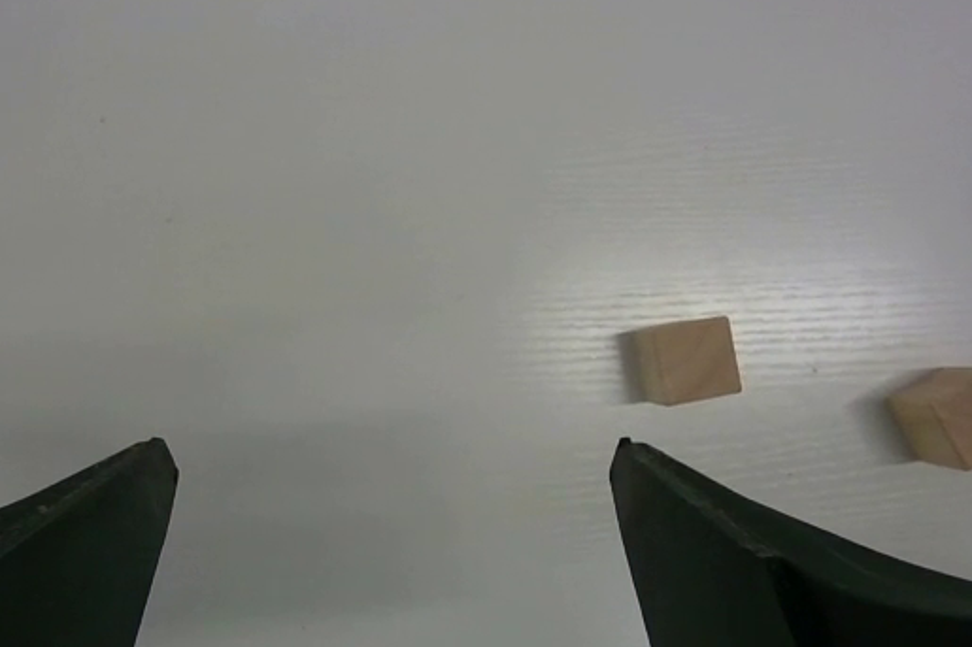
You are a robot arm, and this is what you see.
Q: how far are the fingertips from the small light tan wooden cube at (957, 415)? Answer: It's 24.4cm.
